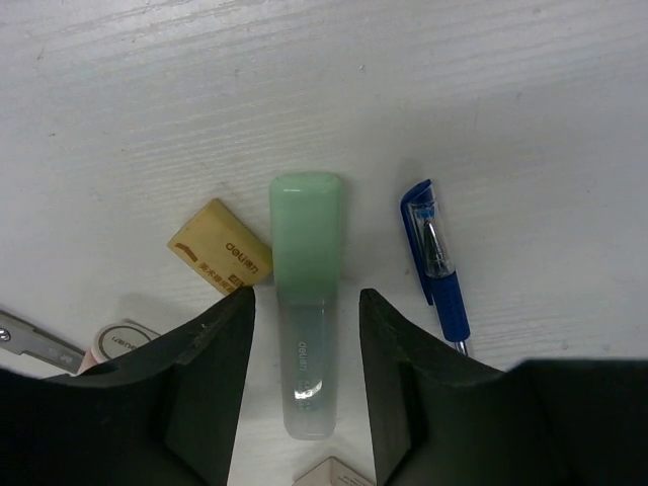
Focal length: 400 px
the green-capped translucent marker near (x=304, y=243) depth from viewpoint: 13.5 centimeters.
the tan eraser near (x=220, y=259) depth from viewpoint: 14.0 centimeters.
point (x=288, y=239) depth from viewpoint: 13.5 centimeters.
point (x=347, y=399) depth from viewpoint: 17.8 centimeters.
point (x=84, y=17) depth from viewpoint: 12.1 centimeters.
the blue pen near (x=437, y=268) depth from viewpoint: 14.4 centimeters.
